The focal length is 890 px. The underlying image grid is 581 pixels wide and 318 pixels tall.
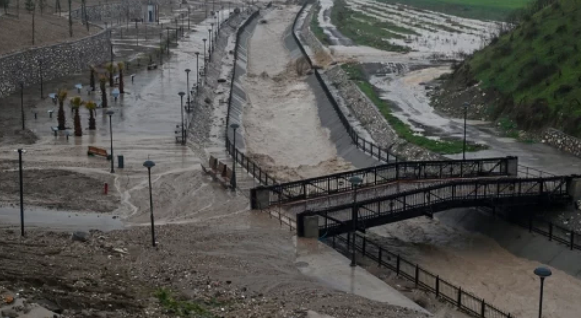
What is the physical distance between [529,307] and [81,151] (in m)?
27.5

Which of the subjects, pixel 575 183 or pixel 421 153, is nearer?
pixel 575 183

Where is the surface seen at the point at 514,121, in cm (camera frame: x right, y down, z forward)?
(1318, -222, 5201)

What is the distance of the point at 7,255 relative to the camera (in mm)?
28595

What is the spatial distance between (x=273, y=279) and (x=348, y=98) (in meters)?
40.0

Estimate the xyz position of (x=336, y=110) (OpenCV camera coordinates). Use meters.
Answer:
(3.26, -3.41, 62.89)

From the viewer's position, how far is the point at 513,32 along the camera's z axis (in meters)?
66.9

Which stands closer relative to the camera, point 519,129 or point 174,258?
point 174,258

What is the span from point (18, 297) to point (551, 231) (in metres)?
20.5

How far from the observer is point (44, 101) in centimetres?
6514

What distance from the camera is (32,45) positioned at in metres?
77.4

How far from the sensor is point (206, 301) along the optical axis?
2673 cm

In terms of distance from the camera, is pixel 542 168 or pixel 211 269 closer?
pixel 211 269

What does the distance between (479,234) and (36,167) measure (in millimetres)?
22039

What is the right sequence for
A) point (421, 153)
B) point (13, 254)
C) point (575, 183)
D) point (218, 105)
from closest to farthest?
point (13, 254), point (575, 183), point (421, 153), point (218, 105)

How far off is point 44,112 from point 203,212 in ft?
85.9

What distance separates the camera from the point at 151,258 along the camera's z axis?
3112 cm

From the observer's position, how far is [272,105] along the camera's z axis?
245 ft

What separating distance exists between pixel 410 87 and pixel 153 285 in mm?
46523

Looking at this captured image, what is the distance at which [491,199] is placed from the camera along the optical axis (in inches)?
1424

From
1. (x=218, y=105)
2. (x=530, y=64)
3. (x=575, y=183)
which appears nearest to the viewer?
(x=575, y=183)

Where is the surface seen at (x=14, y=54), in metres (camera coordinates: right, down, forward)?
(-21.62, -8.15, 70.32)

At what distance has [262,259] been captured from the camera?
1261 inches
